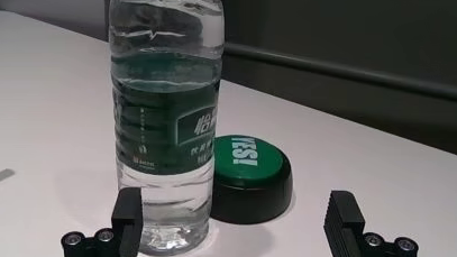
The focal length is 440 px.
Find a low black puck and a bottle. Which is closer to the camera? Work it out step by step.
Low black puck: pixel (250, 177), depth ≈ 31.0 cm
Bottle: pixel (164, 98), depth ≈ 23.7 cm
Comparison: 23.7 < 31.0
Closer to the camera: bottle
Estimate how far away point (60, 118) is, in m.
0.440
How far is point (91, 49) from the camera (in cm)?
60.1
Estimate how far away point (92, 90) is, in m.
0.496
